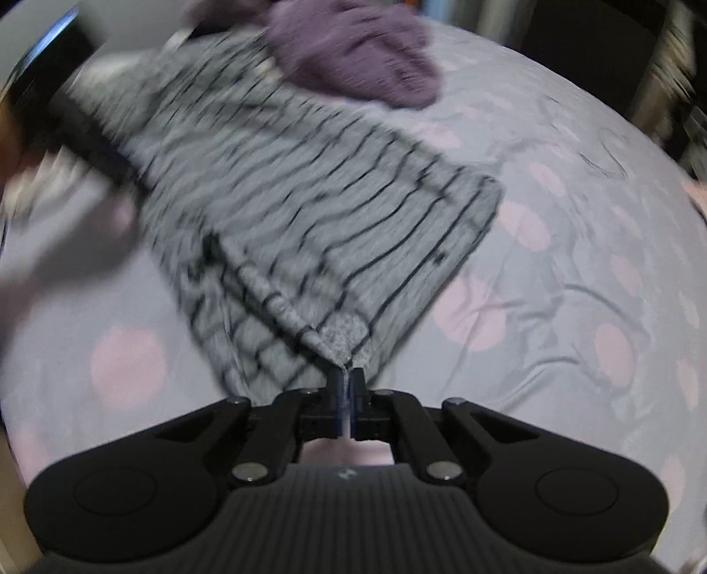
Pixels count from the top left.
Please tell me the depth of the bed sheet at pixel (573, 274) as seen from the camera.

290 mm

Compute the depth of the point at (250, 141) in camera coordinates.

330 mm

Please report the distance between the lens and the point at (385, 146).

331 mm

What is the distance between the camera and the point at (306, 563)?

36 mm

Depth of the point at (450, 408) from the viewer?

85 mm

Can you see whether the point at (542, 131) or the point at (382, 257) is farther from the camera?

the point at (542, 131)

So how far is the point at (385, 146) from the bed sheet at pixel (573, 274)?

244 mm

